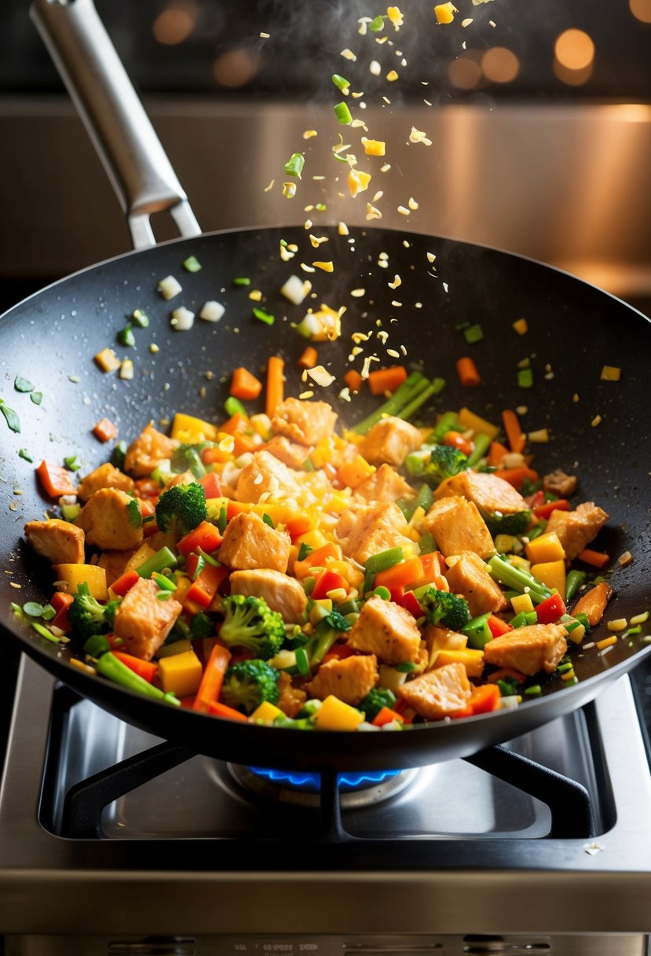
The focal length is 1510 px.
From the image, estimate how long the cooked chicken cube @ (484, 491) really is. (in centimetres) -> It measures roughly 4.6 centimetres.
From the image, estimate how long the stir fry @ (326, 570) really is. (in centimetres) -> It measures roughly 27.5 centimetres.
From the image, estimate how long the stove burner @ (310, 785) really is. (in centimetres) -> It measures roughly 7.9 centimetres.
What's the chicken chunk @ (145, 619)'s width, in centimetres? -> Maybe 3.4 centimetres.
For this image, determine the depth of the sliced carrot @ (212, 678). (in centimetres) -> The camera is 65.5 centimetres from the sliced carrot @ (212, 678).
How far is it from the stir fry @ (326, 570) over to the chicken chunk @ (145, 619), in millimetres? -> Just about 94 millimetres.
